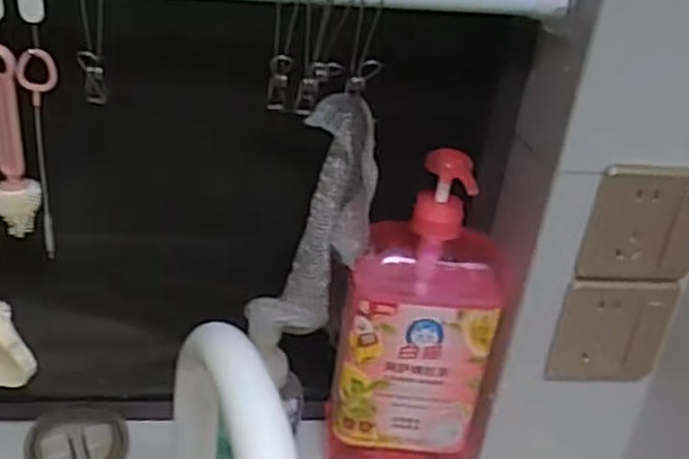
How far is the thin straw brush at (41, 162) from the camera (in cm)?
53.8
